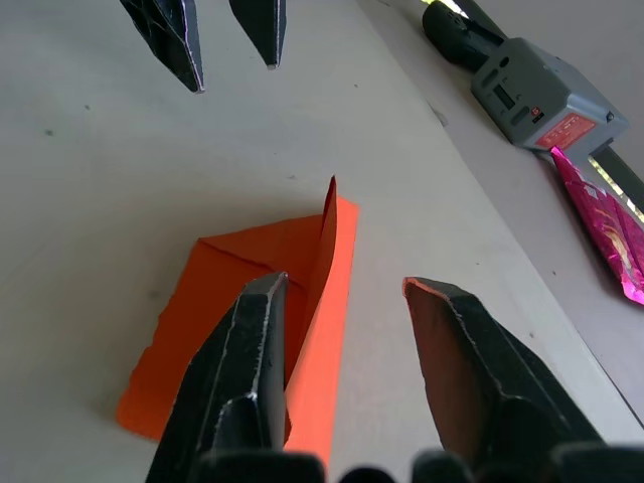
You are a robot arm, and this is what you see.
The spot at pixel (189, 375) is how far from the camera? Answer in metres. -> 0.063
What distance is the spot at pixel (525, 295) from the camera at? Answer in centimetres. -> 24.4
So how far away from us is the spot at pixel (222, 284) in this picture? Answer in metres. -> 0.149
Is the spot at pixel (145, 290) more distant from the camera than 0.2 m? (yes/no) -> no
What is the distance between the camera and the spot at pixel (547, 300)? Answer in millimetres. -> 252
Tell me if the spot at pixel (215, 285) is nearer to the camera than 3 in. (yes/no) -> no
